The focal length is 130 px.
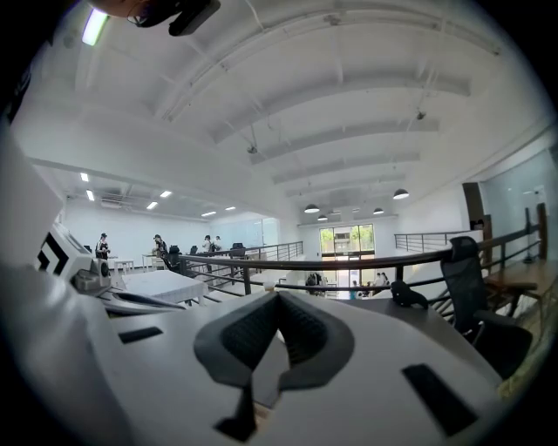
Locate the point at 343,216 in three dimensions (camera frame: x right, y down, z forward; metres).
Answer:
(3.239, -0.489, 6.355)

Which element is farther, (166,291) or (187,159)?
(187,159)

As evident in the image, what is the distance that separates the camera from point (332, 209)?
6.51m

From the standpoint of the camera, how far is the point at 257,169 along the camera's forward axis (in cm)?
437.1

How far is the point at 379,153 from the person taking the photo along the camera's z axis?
3467mm

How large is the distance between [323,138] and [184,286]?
4152 millimetres

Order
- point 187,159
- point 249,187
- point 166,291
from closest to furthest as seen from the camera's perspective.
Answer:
point 166,291
point 187,159
point 249,187

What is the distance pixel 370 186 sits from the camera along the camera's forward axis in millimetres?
5363

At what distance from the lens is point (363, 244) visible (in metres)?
6.09

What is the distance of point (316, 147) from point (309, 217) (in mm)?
3925

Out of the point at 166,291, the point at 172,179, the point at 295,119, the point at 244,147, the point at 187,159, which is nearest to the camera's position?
the point at 166,291

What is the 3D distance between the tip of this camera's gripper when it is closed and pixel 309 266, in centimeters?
103.1

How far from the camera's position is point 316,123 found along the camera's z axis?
2.62 m

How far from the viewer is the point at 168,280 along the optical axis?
4.342 feet

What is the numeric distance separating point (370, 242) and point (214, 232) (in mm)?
8091

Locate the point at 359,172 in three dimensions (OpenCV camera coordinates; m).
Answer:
(3.127, -2.116, 4.496)

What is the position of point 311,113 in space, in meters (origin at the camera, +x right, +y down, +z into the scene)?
(0.703, -2.470, 2.341)

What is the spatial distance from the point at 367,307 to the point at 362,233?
6.59 metres

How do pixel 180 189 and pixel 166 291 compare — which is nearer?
pixel 166 291

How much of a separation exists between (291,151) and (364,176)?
11.131 ft

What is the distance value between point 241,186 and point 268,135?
1590 millimetres

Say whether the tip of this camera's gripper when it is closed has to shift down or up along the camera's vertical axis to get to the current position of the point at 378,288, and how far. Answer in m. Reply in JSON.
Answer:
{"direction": "down", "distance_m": 0.442}

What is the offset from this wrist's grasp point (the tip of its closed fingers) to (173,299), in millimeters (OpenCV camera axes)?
(-1045, 671, 887)

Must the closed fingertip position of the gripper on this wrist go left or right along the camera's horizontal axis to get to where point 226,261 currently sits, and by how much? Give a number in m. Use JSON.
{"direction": "left", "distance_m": 0.622}

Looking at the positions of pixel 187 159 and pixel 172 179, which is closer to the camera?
pixel 172 179

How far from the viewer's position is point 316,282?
749.2 centimetres

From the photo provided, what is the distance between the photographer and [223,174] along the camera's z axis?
304.7 cm
